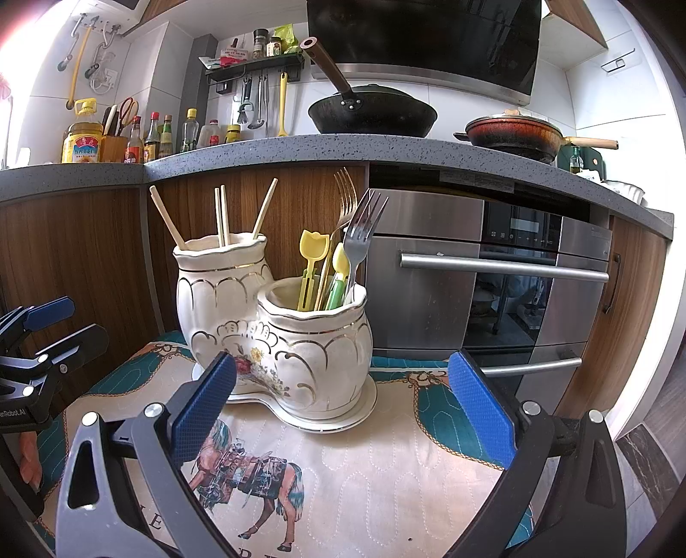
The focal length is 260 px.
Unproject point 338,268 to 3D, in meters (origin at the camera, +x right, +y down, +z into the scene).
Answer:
(-0.001, -0.010, 0.217)

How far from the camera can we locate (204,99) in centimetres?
83.4

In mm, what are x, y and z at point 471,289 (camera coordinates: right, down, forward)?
(238, 15, 437)

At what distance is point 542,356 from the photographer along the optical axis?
46.3 centimetres

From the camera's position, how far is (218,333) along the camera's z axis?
0.599 ft

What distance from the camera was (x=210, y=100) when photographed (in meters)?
0.861

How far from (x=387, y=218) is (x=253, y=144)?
25.5 cm

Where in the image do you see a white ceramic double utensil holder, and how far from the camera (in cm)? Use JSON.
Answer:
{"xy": [274, 338], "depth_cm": 17.2}

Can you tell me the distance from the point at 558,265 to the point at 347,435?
0.511 metres

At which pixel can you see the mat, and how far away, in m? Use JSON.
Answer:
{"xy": [386, 468], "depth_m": 0.163}

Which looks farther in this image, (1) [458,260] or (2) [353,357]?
(1) [458,260]

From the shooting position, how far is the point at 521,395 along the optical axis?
0.493 meters

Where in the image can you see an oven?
(492,274)

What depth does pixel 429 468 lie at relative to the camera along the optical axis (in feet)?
0.518

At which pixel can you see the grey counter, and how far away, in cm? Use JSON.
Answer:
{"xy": [299, 150], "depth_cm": 37.1}

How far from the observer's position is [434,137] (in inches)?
33.93

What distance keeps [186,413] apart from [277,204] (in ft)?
1.332

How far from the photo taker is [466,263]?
0.381m

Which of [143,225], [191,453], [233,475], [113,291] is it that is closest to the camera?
[191,453]

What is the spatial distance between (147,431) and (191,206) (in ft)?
1.614

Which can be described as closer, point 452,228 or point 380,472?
point 380,472
